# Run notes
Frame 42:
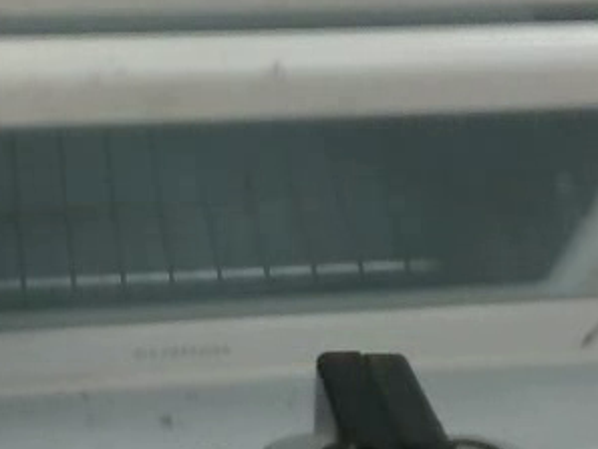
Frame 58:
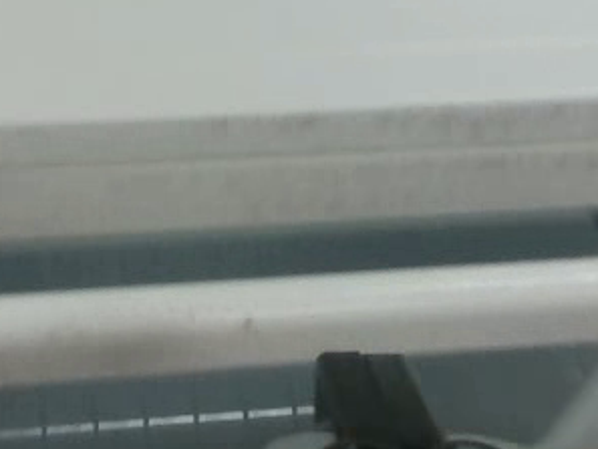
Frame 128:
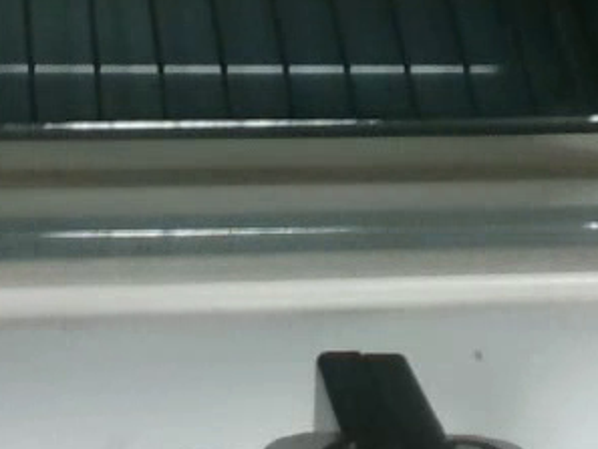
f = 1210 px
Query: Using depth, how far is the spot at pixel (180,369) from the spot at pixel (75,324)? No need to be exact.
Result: 4 centimetres.
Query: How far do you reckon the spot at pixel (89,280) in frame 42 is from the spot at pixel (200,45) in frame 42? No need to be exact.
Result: 25 centimetres.
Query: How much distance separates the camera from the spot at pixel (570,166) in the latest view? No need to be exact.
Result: 45 centimetres.
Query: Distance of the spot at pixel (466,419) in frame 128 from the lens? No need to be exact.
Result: 46 centimetres.
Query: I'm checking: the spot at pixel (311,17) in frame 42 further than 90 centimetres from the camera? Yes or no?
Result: No.
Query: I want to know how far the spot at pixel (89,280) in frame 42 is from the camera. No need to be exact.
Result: 55 centimetres.
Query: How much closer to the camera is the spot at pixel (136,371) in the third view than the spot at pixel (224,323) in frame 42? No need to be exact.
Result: 9 centimetres.
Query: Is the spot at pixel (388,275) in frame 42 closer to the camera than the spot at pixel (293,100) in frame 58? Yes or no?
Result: No.
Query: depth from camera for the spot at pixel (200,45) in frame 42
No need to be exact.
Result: 32 centimetres.
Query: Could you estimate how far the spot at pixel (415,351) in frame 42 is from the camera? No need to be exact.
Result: 57 centimetres.
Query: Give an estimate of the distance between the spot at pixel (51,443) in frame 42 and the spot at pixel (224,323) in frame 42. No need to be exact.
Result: 11 centimetres.
